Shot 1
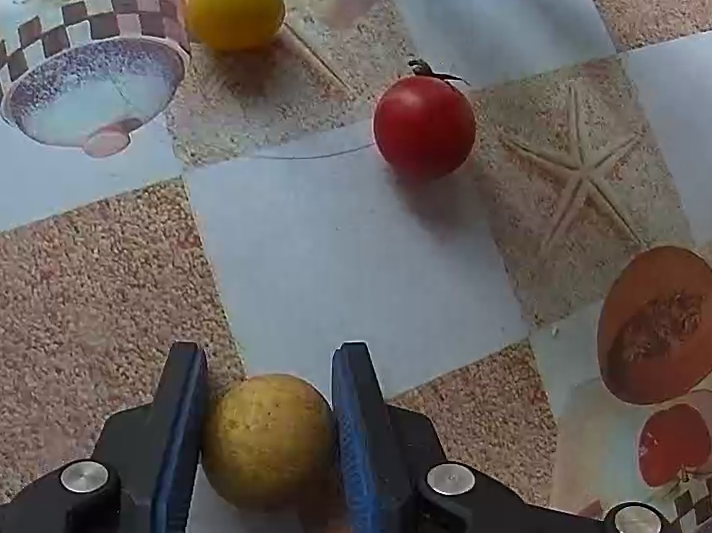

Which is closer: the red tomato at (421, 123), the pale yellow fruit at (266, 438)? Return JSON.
{"estimate": "pale yellow fruit"}

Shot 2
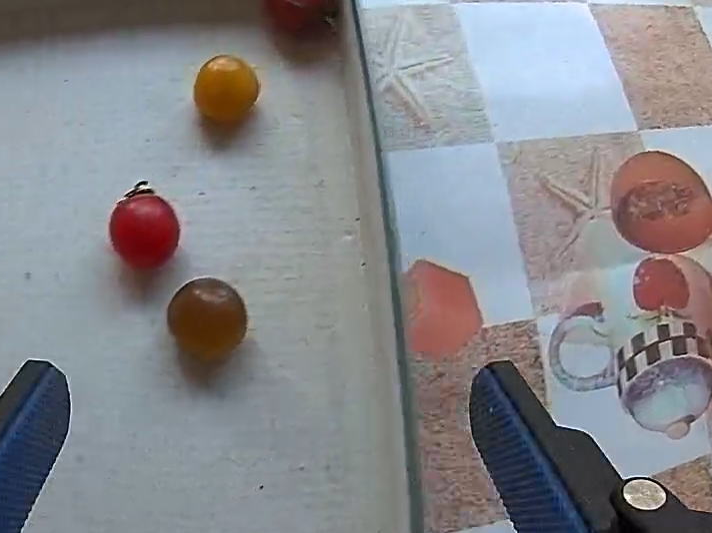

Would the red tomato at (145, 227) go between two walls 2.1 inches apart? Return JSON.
{"estimate": true}

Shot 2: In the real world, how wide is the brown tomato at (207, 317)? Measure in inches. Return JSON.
{"estimate_in": 1}

